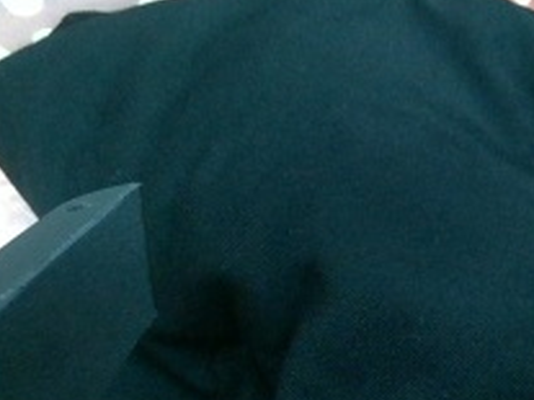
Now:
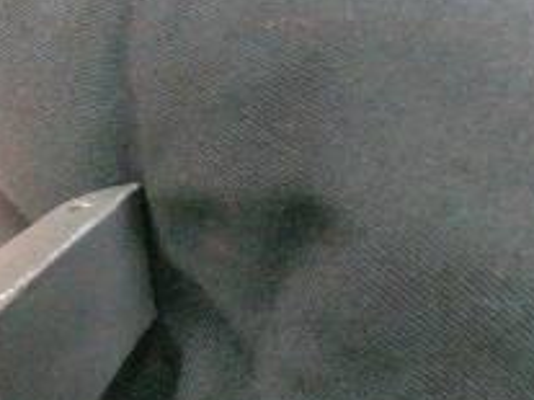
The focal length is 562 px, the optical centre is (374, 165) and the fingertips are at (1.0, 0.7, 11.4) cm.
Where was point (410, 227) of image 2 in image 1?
[371, 292]
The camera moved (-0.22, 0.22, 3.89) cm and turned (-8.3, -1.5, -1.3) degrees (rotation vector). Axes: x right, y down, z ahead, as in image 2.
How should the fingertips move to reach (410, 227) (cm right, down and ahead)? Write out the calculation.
Match in image 1: (371, 292)
Lens distortion: small
Corrected for the turn = (371, 292) rotated by (8.3, 1.5, 1.3) degrees = (384, 209)
Disparity in x = 384 - 410 = -26 px
Pixels from centre = 384 - 374 = 10 px
Depth = (focal length × move right - pixels from centre × move ahead) / disparity = (562 × (-0.22) - 10 × 3.89) / (-26) = (-123.64 - 38.9) / (-26) = -162.54 / (-26) = 6.3 cm
Right of the camera = (x - centre x) × depth / focal length = (410 - 374) × 6.3 / 562 = 0.4 cm
Down from the camera = (y - centre y) × depth / focal length = (227 - 165) × 6.3 / 562 = 0.7 cm
Offset = (right, down, depth) - fingertips = (0.4, 0.7, 6.3) - (1.0, 0.7, 11.4) = (-0.6, 0.0, -5.1) cm
Between the fingers? maybe
